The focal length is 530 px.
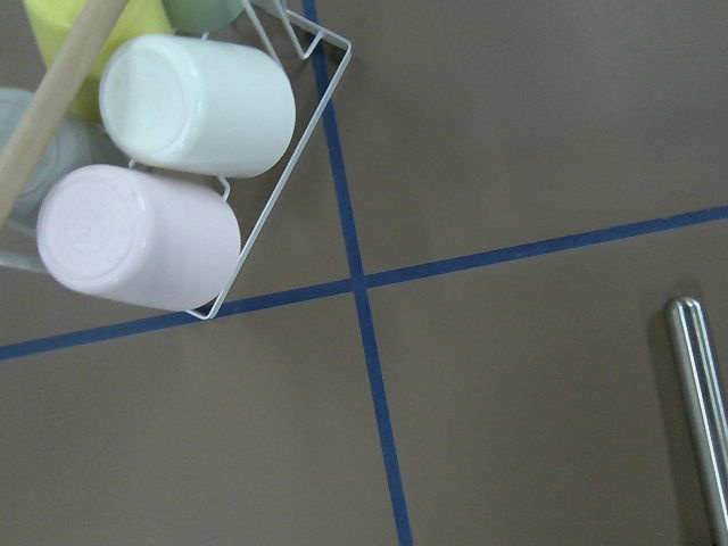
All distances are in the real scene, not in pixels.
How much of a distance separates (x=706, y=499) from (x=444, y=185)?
0.970 ft

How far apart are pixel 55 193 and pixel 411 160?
0.244m

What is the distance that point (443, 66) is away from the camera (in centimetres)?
40.6

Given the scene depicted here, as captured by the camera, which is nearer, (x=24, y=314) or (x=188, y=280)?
(x=188, y=280)

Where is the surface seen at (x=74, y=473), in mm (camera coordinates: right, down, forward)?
(-212, 144, 385)

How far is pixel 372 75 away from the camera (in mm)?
405

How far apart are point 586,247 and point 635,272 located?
41 millimetres

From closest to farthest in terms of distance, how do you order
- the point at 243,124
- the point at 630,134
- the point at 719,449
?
the point at 243,124 < the point at 719,449 < the point at 630,134

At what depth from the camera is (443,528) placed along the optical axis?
1.253ft

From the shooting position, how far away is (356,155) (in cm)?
40.1

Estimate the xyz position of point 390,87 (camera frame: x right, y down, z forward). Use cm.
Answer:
(2.0, -14.5, 40.5)

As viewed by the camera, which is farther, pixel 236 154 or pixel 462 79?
pixel 462 79

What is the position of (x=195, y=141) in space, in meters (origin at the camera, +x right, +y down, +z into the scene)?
(-0.079, -0.063, 0.248)

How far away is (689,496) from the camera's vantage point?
0.384 m

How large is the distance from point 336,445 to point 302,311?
0.101m

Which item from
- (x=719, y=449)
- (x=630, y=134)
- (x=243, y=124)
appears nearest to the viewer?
(x=243, y=124)

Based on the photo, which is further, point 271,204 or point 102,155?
point 271,204

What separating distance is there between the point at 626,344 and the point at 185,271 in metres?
0.315

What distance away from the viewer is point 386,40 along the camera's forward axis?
0.407 meters

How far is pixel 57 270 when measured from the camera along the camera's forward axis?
237mm

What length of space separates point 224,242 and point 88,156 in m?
0.078

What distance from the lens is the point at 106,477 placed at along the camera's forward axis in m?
0.385

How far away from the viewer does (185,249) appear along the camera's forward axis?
259mm
